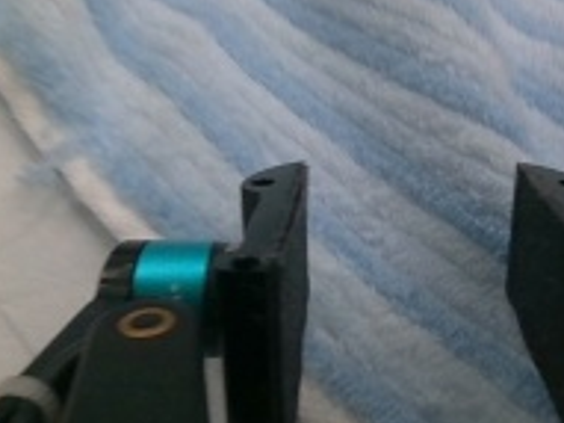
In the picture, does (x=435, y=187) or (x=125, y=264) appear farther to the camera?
(x=435, y=187)

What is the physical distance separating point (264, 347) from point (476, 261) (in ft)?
0.207

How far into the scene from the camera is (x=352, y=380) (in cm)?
11.0

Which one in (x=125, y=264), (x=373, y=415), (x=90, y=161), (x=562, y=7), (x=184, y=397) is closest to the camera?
(x=184, y=397)

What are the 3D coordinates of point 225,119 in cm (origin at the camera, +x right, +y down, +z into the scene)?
(-1.1, -1.9, 13.6)

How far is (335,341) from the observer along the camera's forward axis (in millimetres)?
114

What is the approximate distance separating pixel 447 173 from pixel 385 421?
0.052 metres

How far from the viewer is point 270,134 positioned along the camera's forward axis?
13.5 centimetres

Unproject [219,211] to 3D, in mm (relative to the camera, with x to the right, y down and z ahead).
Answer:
(-11, 0, 125)

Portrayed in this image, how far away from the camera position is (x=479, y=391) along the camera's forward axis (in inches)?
4.35

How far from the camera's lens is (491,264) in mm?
123

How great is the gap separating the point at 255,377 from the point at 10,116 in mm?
86

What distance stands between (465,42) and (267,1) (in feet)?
0.162

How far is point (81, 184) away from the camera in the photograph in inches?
4.98

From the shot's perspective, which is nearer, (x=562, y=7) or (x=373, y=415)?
(x=373, y=415)

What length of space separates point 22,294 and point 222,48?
0.222 feet

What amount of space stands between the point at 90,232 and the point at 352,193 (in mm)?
50

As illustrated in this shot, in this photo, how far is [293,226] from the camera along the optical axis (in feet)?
0.270

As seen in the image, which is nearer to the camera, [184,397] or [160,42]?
[184,397]

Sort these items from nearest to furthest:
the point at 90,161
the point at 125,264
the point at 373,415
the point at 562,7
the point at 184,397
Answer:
1. the point at 184,397
2. the point at 125,264
3. the point at 373,415
4. the point at 90,161
5. the point at 562,7

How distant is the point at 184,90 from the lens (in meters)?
0.140

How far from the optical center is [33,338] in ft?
0.364

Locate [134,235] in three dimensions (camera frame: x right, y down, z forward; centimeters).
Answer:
(-2.7, 0.4, 12.2)
